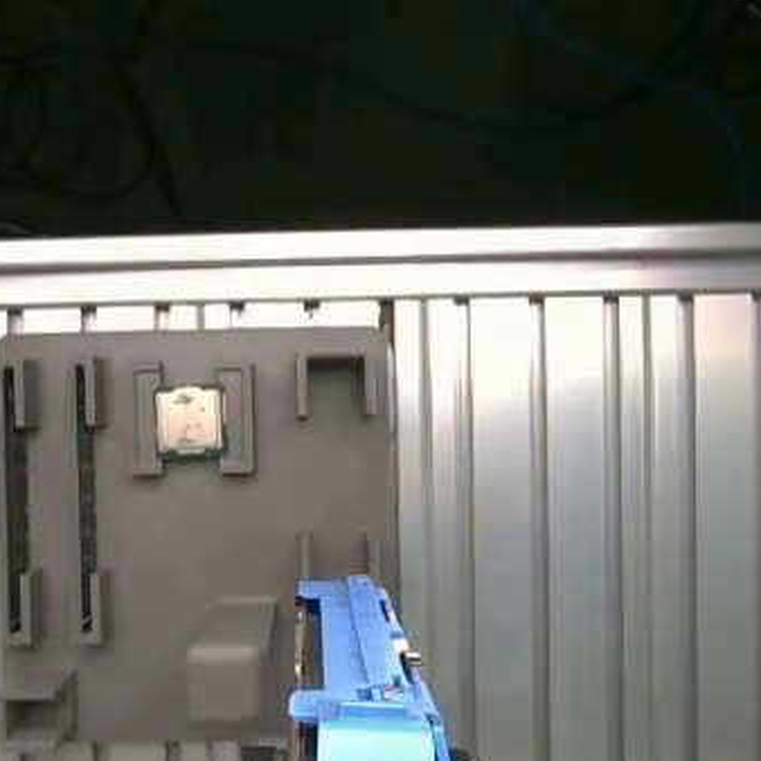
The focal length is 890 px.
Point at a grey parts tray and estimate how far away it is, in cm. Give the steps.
Location: (194, 471)
Endpoints: (191, 333), (201, 736)
Apparent size = √((201 - 191)² + (736 - 333)²) = 403 px
Physical size ≈ 21.2 cm
Distance = focal length × physical size / apparent size = 890 × 21.2 / 403 = 46.8 cm
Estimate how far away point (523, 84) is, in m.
1.29
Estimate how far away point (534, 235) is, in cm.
47.0
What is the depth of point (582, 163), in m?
1.29
